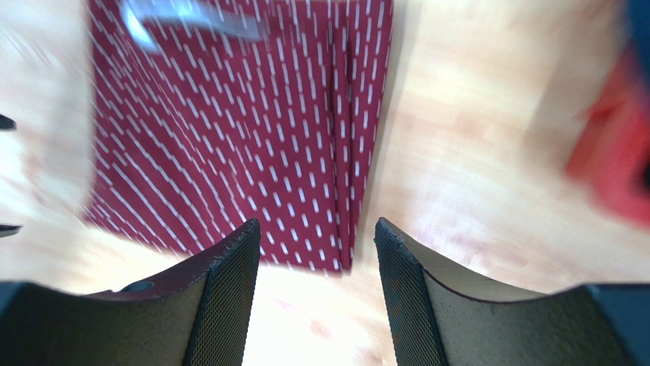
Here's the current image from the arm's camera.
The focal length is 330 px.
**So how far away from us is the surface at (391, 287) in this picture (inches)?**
About 4.5 in.

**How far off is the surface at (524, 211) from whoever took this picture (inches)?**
About 9.2 in.

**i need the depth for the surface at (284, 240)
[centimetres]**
About 27.0 cm.

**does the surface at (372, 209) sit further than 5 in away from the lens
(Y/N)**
Y.

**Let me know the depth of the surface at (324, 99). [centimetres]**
About 25.7 cm.

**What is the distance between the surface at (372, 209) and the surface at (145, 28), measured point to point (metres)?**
About 0.254 m.

